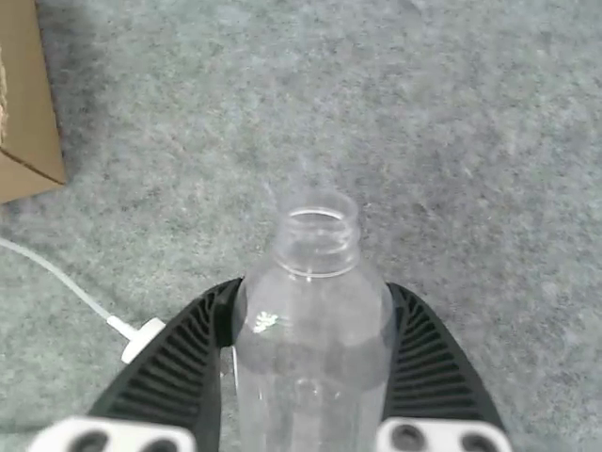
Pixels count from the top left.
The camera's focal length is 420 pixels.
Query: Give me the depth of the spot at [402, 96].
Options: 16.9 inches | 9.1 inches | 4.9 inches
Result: 9.1 inches
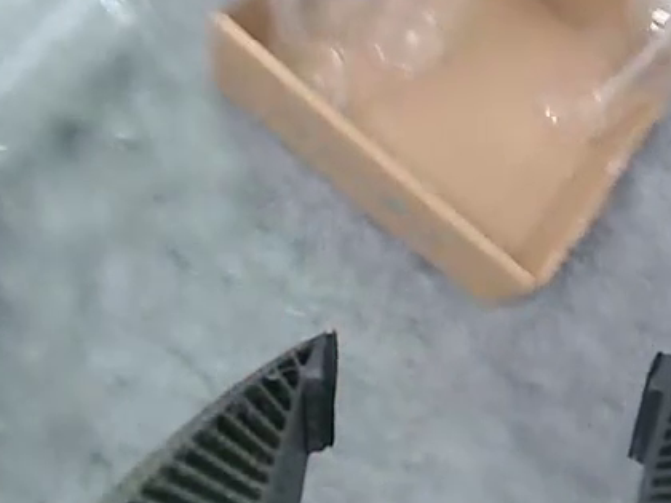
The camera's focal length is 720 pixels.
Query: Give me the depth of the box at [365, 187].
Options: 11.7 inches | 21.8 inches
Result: 11.7 inches
